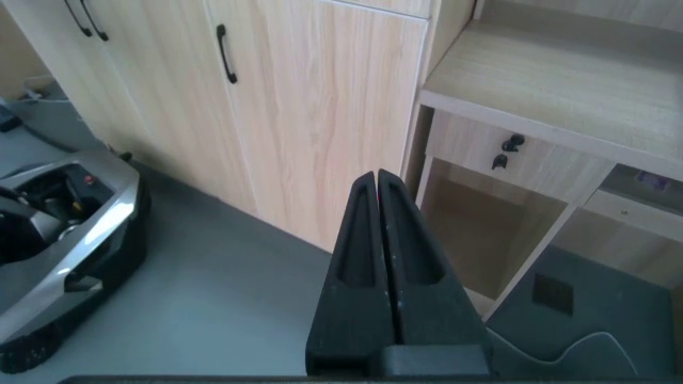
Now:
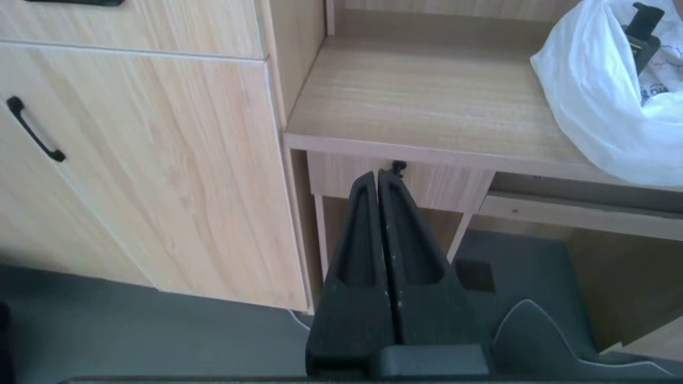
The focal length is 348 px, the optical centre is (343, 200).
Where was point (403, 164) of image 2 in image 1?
[522, 139]
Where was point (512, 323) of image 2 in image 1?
[583, 350]
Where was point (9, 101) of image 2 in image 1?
[217, 28]
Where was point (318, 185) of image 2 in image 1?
[434, 145]
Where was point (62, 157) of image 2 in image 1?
[235, 80]
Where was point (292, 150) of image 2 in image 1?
[422, 107]
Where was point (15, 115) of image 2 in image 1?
[217, 39]
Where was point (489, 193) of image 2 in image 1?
[601, 188]
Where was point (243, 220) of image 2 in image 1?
[356, 166]
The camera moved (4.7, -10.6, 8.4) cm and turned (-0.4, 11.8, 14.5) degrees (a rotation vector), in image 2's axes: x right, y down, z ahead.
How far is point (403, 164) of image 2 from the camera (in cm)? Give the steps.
Match in image 1: (522, 139)
Lens distortion: small
Without the rotation = (522, 139) rotated by (0.4, -11.8, -14.5) degrees = (421, 110)
Disparity in y = 110 − 164 = -54 px
Pixels from centre = 110 − 200 = -90 px
Depth = (focal length × move down − pixels from centre × move ahead) / disparity = (348 × (-10.6) − (-90) × 8.4) / (-54) = (-3688.8 − (-756)) / (-54) = -2932.8 / (-54) = 54.3 cm
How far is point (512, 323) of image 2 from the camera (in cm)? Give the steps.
Match in image 1: (583, 350)
Lens distortion: small
Without the rotation = (583, 350) rotated by (0.4, -11.8, -14.5) degrees = (514, 281)
Disparity in y = 281 − 323 = -42 px
Pixels from centre = 281 − 200 = 81 px
Depth = (focal length × move down − pixels from centre × move ahead) / disparity = (348 × (-10.6) − 81 × 8.4) / (-42) = (-3688.8 − 680.4) / (-42) = -4369.2 / (-42) = 104.0 cm
